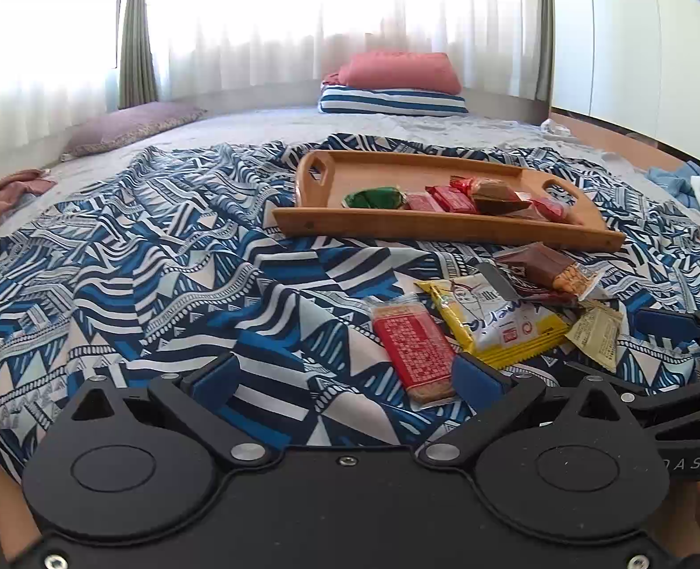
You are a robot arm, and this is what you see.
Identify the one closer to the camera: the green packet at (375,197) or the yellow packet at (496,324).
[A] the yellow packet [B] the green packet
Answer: A
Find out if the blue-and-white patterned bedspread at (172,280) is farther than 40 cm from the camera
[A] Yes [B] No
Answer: B
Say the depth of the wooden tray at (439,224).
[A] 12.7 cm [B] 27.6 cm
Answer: B
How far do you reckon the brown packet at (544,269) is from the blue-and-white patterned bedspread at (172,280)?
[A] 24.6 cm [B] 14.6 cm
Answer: A
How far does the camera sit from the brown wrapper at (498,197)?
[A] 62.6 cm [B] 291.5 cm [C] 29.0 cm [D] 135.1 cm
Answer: C
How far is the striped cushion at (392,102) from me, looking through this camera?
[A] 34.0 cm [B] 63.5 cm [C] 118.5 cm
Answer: C
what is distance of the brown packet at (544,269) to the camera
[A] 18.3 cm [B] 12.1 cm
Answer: A
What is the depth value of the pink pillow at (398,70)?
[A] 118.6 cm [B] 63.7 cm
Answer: A
